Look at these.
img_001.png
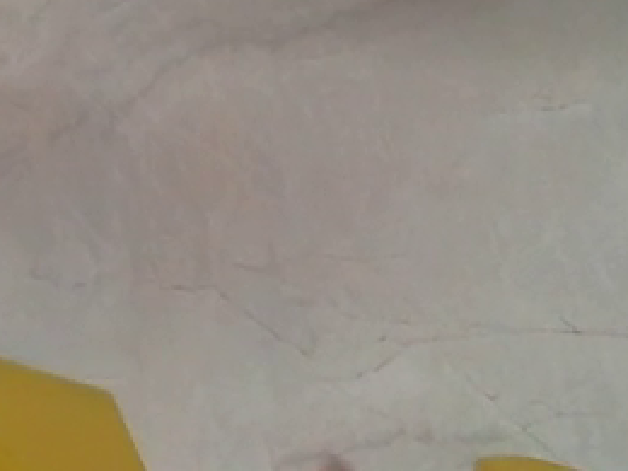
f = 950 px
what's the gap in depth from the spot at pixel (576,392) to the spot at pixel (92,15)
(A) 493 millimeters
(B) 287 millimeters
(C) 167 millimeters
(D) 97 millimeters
C
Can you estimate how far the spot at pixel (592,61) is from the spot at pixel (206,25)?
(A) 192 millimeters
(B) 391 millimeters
A
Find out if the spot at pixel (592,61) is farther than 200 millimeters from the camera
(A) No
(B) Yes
B
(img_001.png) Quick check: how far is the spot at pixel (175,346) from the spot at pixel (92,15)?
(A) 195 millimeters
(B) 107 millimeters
A
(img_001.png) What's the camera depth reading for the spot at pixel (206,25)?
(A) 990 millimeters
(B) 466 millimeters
B
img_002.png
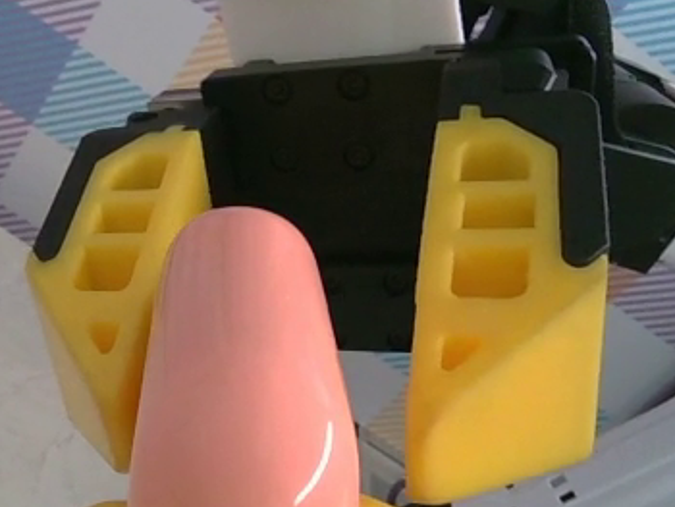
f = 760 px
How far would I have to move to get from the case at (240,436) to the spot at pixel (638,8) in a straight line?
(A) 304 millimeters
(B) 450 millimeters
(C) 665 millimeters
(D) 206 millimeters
C
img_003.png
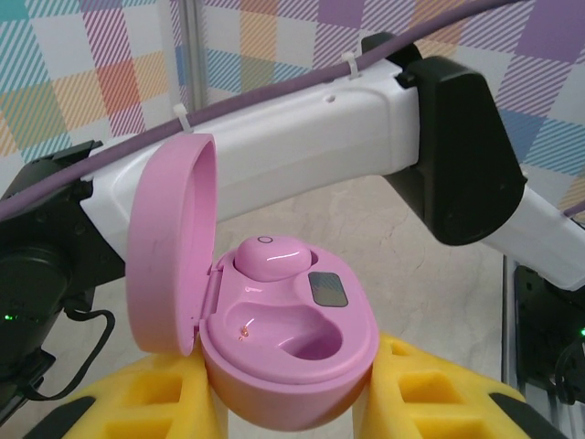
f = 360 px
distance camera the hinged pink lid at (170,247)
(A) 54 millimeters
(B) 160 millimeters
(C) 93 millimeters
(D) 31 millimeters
A
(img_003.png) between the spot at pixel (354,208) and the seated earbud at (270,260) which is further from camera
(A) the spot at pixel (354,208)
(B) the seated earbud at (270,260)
A
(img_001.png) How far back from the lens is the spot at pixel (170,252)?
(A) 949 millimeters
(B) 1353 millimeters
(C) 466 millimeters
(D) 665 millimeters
C
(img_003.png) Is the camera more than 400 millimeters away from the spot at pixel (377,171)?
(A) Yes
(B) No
B
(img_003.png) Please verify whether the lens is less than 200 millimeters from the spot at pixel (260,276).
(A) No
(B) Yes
B
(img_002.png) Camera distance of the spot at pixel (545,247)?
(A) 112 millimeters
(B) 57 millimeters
A
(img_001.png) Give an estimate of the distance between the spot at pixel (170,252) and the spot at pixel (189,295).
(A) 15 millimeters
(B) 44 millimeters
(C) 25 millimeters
C
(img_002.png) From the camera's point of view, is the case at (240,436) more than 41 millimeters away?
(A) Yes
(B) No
A
